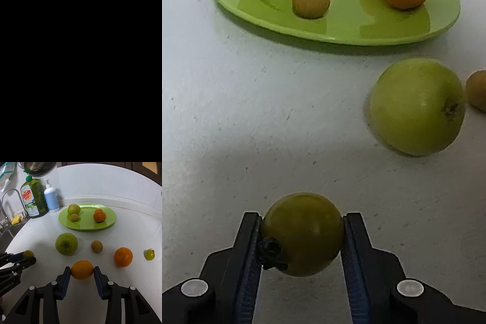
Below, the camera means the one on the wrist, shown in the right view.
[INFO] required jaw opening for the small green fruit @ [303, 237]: 26 millimeters
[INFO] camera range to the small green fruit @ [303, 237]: 104 millimeters
